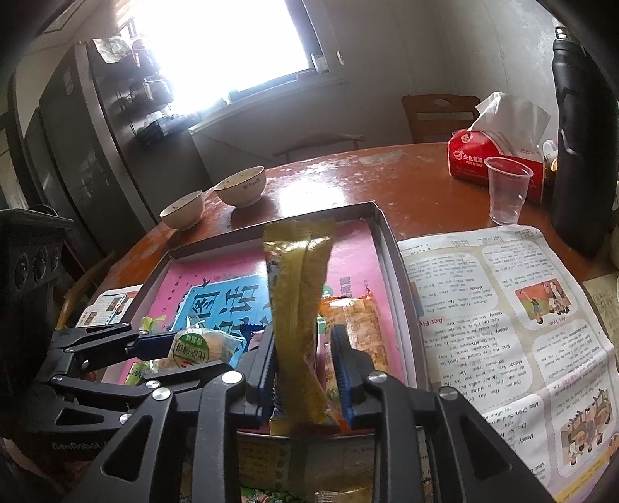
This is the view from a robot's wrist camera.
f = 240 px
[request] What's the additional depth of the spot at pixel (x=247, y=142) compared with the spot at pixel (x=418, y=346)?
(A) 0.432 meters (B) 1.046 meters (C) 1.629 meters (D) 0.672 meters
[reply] (B)
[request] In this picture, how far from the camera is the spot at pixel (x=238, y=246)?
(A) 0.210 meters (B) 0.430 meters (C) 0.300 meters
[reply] (C)
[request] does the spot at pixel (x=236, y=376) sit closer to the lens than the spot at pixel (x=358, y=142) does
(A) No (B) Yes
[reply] (B)
